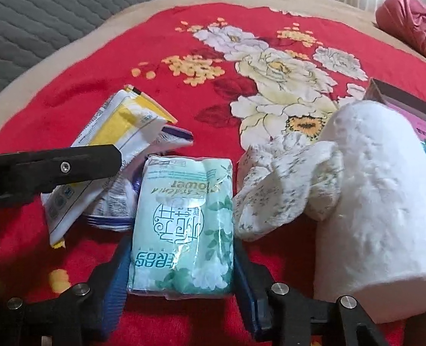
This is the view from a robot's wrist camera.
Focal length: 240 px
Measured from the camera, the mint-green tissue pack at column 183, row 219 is 110 mm away.
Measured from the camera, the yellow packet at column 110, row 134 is 131 mm away.
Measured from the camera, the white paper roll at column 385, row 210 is 83 mm away.
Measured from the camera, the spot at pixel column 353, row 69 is 344 mm away.
